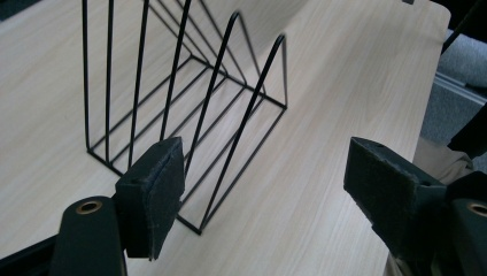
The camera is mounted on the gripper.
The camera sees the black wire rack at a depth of 19.4 centimetres.
